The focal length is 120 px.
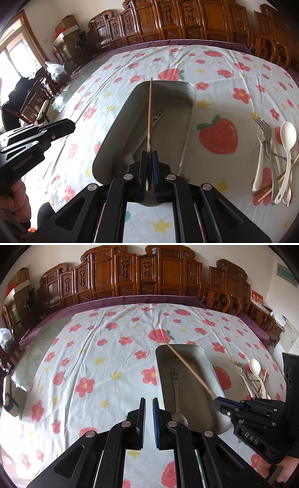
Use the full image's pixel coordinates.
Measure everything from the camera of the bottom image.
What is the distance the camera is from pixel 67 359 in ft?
1.01

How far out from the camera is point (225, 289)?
942 millimetres

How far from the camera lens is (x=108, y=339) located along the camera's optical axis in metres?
0.36

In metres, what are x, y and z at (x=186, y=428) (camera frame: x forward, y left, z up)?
(0.072, -0.027, -0.044)

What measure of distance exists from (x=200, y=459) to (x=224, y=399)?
0.13 m

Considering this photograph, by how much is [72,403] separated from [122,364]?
0.16 m

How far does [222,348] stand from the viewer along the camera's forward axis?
35.0 centimetres

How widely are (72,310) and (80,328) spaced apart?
2.496 feet

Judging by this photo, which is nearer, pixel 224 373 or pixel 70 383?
pixel 70 383

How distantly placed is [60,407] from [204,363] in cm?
36.7

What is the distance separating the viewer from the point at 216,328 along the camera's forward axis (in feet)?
1.45

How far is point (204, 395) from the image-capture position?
24.2cm

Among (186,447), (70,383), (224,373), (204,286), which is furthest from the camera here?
(204,286)

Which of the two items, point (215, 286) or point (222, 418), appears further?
point (215, 286)

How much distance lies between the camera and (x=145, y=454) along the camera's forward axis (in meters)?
0.16

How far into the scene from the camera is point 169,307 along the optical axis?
53.9 cm

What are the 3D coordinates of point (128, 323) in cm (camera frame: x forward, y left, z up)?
(42.6, 8.1, 16.8)
